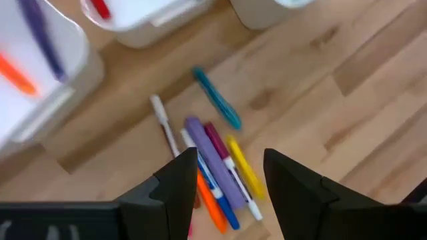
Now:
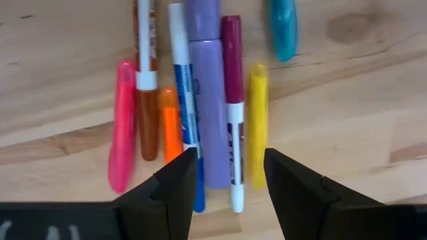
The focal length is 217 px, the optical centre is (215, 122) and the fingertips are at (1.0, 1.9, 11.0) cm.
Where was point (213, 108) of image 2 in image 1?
[218, 165]
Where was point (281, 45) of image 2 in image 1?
[233, 124]
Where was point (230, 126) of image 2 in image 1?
[230, 170]
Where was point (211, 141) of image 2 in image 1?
[224, 183]
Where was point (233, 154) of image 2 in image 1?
[238, 184]
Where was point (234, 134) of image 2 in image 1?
[234, 173]
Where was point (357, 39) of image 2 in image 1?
[266, 104]
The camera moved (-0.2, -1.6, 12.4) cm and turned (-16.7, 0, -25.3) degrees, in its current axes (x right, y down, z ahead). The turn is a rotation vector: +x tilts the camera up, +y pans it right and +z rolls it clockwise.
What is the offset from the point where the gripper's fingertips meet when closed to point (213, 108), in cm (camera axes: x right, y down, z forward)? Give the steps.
In image 1: (218, 165)
Lens distortion: small
Corrected for the turn = (218, 165) rotated by (16.7, 0, 25.3) degrees = (213, 100)
Parallax in y = 100 − 108 = -8 px, too small to triangulate
Depth ≈ 12.5 cm
Right of the camera = (x − centre x) × depth / focal length = (213 − 215) × 12.5 / 217 = -0.1 cm
Down from the camera = (y − centre y) × depth / focal length = (108 − 122) × 12.5 / 217 = -0.8 cm
Offset = (right, down, depth) − fingertips = (-0.1, -0.8, 12.5) − (1.0, 1.9, 11.0) = (-1.1, -2.7, 1.5) cm
Would the fingertips close on that exact spot? no
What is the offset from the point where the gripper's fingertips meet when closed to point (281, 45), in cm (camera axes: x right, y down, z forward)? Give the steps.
In image 1: (233, 124)
Lens distortion: small
Corrected for the turn = (233, 124) rotated by (16.7, 0, 25.3) degrees = (245, 69)
Parallax in x = 245 − 281 = -36 px
Pixels from centre = 245 − 215 = 30 px
Depth = (focal length × move right − pixels from centre × move ahead) / parallax = (217 × (-0.2) − 30 × 12.4) / (-36) = (-43.4 − 372) / (-36) = -415.4 / (-36) = 11.5 cm
Right of the camera = (x − centre x) × depth / focal length = (281 − 215) × 11.5 / 217 = 3.5 cm
Down from the camera = (y − centre y) × depth / focal length = (45 − 122) × 11.5 / 217 = -4.1 cm
Offset = (right, down, depth) − fingertips = (3.5, -4.1, 11.5) − (1.0, 1.9, 11.0) = (2.5, -6.0, 0.5) cm
Would the fingertips close on that exact spot? no
